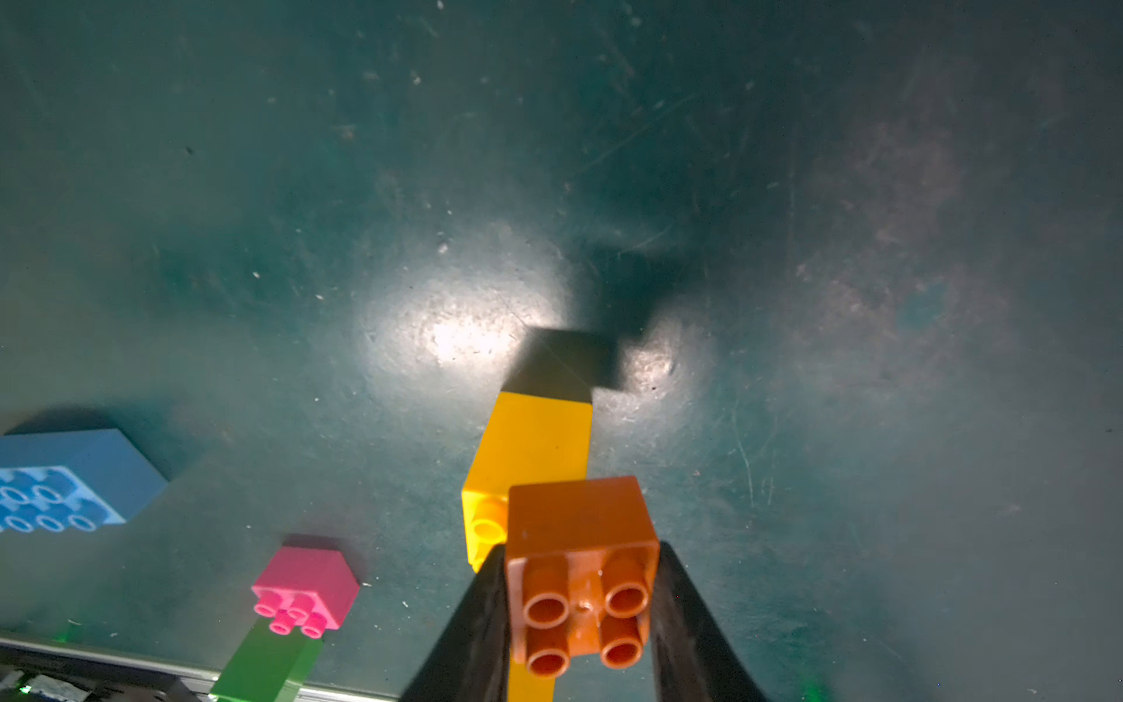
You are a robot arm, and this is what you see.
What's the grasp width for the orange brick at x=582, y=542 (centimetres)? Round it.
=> The orange brick at x=582, y=542: about 3 centimetres.
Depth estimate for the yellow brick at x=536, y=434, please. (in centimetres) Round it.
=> I'd estimate 12 centimetres.
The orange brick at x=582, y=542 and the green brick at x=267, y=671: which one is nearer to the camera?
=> The orange brick is in front.
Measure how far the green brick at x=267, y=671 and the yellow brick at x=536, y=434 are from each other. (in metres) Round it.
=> Best guess: 0.23 metres.
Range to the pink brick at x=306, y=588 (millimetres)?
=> The camera is 180 millimetres from the pink brick at x=306, y=588.
